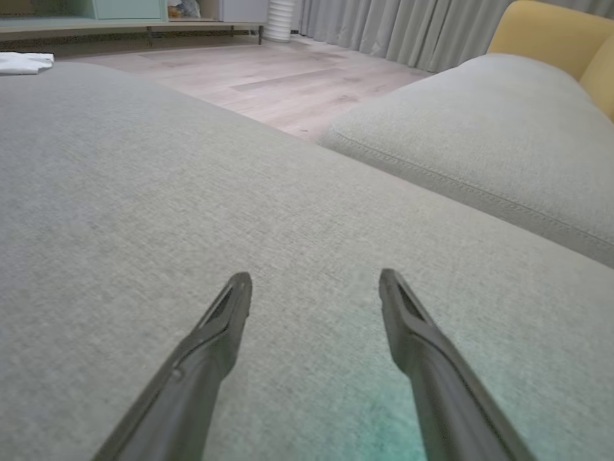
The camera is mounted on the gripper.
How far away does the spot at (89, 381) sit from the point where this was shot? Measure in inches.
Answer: Approximately 4 inches.
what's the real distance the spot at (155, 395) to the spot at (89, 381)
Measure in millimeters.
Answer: Approximately 55 millimeters.
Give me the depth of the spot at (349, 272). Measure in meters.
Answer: Approximately 0.15 meters.
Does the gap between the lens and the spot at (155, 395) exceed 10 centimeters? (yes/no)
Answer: No.
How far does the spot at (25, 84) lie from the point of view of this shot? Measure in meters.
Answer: Approximately 0.31 meters.
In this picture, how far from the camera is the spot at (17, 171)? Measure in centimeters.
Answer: Approximately 18 centimeters.
